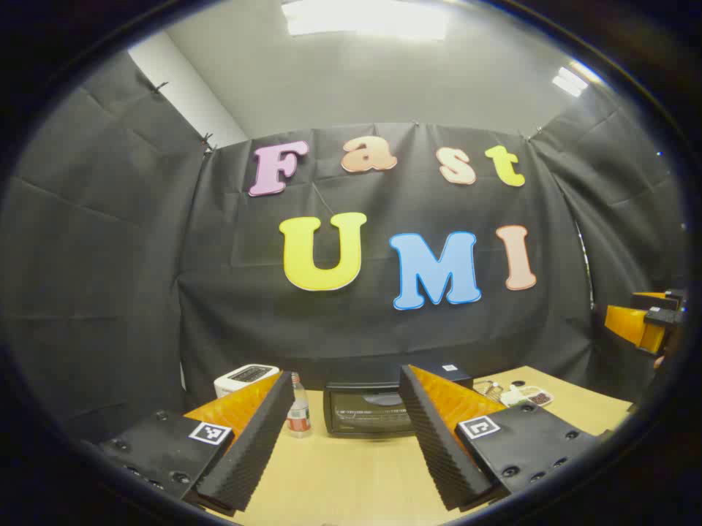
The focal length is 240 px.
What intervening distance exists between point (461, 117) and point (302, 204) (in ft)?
6.92

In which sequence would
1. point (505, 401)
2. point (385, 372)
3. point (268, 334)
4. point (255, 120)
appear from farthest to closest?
1. point (255, 120)
2. point (268, 334)
3. point (385, 372)
4. point (505, 401)

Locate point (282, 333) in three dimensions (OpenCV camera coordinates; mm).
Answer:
(-263, 311, 843)

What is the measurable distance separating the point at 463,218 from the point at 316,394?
3.355 ft

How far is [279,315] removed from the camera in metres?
0.86

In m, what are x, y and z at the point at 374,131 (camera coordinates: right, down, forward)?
(0.130, -0.778, 1.043)

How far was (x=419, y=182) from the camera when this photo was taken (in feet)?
3.20

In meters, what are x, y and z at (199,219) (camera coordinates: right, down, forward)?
(-0.735, -0.248, 0.952)

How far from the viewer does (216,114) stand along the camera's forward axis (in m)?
1.55

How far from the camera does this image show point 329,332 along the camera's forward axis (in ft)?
2.76

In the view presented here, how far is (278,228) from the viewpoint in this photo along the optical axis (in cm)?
94.2

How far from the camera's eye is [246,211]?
3.174ft

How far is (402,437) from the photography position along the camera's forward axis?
1.454 feet

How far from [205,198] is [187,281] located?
484mm

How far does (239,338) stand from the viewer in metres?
0.84

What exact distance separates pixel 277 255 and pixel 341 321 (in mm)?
393

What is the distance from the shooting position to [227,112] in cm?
171.1

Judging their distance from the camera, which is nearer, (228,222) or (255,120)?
(228,222)

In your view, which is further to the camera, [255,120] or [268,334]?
[255,120]

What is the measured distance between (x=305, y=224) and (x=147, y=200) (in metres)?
0.71

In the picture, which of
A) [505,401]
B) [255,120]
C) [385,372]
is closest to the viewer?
[505,401]

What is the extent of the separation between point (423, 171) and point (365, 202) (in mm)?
348

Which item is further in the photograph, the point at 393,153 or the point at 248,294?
the point at 393,153
